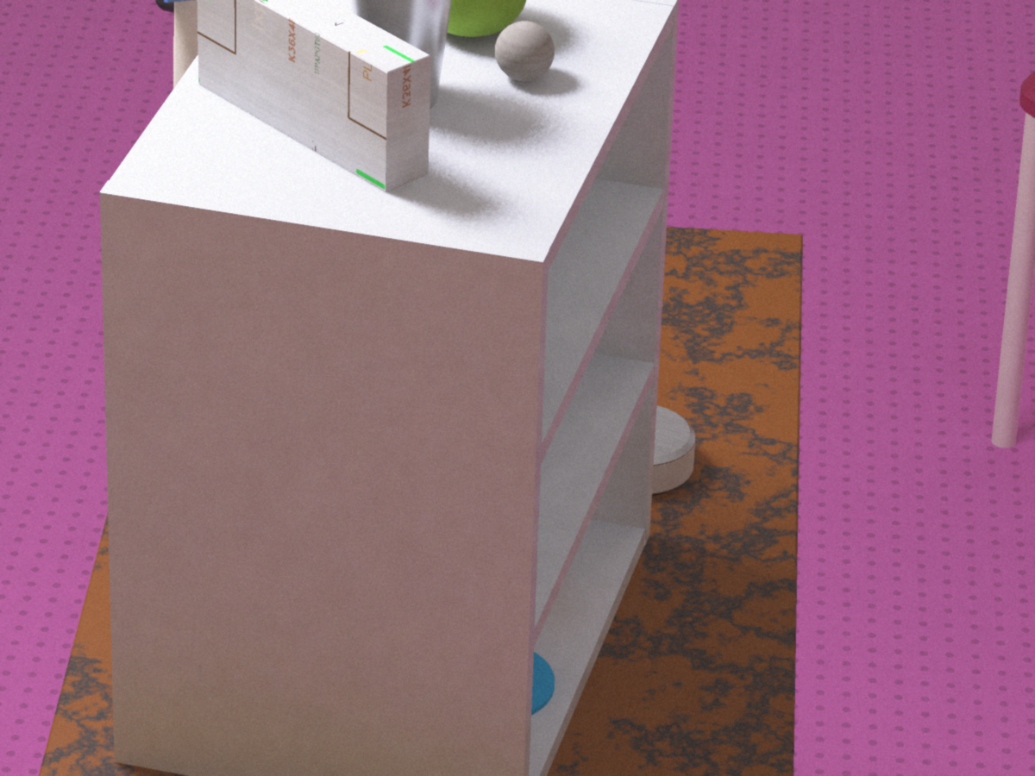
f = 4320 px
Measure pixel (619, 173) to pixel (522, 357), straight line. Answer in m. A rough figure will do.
0.4 m
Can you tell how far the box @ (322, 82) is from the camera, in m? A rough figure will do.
2.8 m
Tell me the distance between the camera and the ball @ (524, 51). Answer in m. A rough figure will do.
2.8 m
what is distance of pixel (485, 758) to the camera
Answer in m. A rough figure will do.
2.9 m
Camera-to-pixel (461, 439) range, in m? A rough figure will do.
2.8 m
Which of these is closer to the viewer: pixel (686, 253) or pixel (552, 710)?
Pixel (552, 710)
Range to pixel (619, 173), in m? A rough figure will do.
3.1 m
